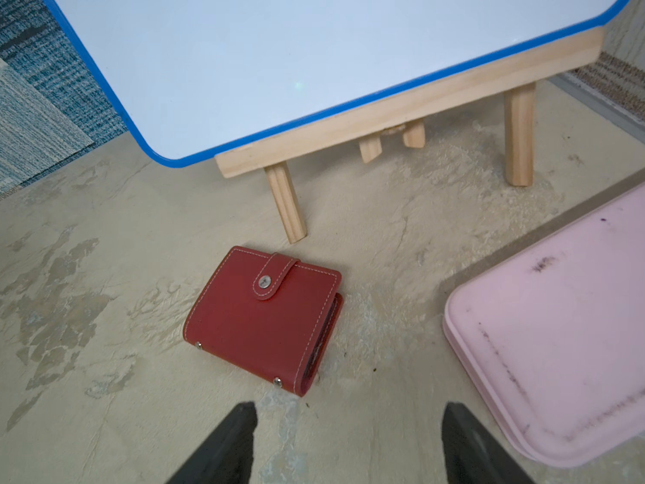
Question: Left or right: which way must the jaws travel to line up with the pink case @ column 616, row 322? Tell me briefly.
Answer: That's right.

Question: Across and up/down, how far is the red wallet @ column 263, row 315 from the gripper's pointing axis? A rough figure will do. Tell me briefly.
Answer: Move 6 centimeters to the left and 4 centimeters down.

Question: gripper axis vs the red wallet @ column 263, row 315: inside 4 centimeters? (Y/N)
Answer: N

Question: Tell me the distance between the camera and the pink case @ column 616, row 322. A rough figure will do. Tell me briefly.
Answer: Close to 14 centimeters.

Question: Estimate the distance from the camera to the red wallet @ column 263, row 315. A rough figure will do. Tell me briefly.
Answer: It's 21 centimeters away.

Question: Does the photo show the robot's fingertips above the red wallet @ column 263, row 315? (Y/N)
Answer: N.

